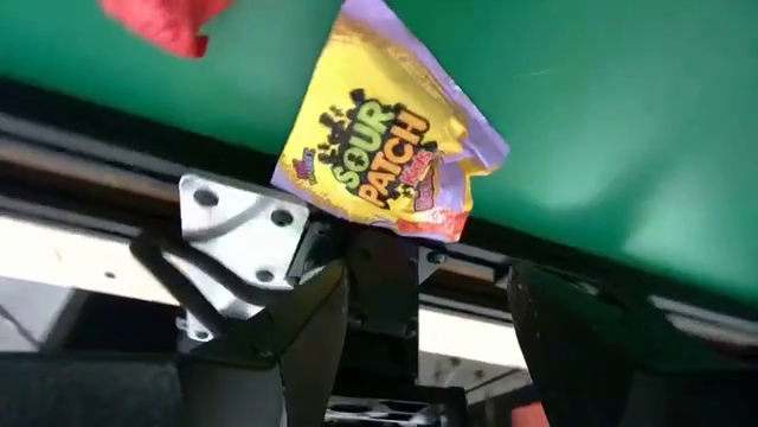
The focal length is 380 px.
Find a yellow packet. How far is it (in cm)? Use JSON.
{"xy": [385, 148], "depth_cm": 12.6}
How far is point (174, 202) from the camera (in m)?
0.173
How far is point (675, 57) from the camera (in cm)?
12.1
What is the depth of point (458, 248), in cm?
17.9
